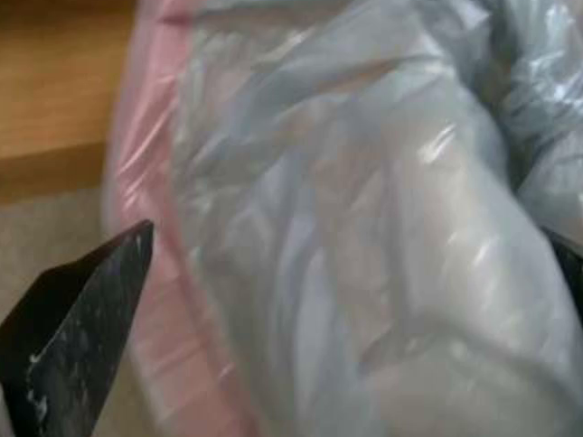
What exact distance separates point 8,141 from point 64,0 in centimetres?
10.0

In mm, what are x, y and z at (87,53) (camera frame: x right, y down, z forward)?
(-154, -93, 335)

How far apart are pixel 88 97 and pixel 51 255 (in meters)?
0.10

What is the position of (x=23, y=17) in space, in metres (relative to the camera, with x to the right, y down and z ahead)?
(-0.201, -0.113, 0.333)

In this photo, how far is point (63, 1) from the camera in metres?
0.35

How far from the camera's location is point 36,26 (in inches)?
13.14

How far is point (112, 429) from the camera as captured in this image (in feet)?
1.07

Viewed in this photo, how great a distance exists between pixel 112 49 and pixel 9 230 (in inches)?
5.37

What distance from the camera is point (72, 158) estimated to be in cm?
32.4

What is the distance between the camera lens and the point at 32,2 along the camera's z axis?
339 mm

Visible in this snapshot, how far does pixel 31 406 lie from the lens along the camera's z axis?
0.234ft

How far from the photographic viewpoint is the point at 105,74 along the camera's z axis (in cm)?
33.2

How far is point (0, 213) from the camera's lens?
0.35m

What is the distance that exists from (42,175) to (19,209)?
4.4 cm

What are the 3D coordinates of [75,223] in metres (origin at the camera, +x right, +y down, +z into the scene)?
(-0.176, 0.003, 0.361)

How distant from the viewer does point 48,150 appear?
1.005ft
